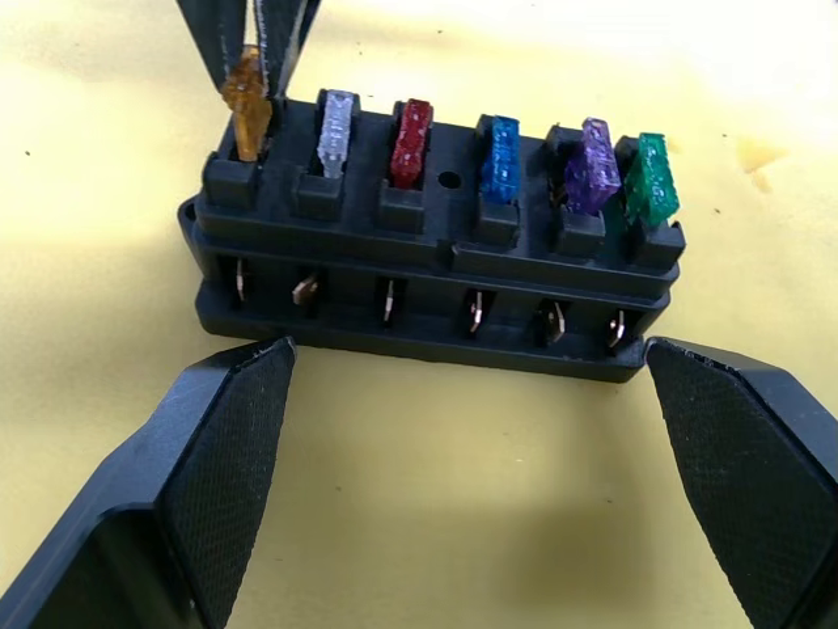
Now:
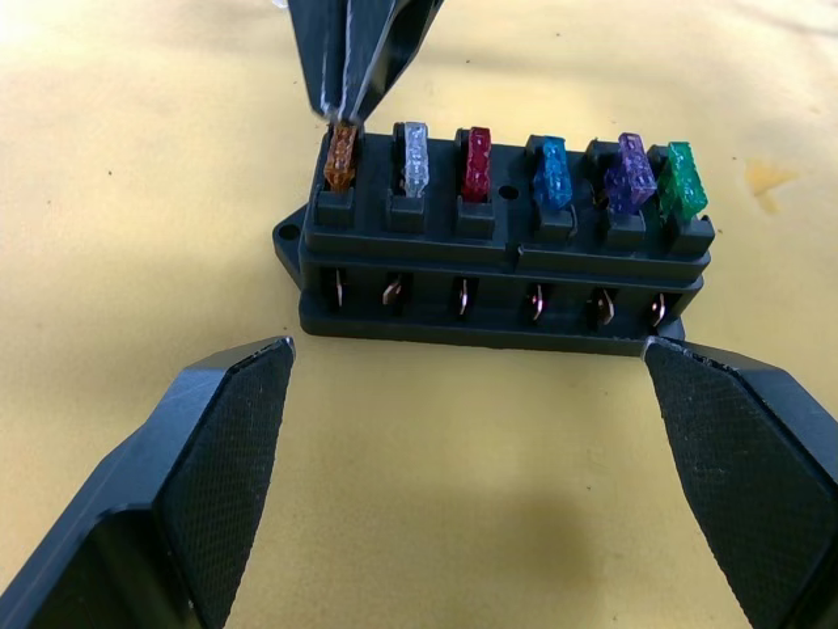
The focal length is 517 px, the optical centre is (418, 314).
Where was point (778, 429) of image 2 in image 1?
on the gripper
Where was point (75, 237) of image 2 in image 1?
[5, 241]
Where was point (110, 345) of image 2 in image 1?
[55, 369]
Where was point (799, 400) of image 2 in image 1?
on the gripper
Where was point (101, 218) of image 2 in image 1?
[37, 217]
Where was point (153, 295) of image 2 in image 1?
[106, 307]
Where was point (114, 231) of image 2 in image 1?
[54, 232]
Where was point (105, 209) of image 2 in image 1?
[42, 206]
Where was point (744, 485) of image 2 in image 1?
on the gripper
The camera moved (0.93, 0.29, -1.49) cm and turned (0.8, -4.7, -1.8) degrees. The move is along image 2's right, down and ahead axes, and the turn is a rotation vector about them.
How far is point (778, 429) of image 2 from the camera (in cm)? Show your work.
In image 1: it moves with the camera, so can't triangulate
Estimated depth ≈ 6.6 cm
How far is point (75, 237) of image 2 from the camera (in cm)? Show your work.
In image 1: (5, 241)
Lens distortion: too large to triangulate
Estimated depth ≈ 14.0 cm
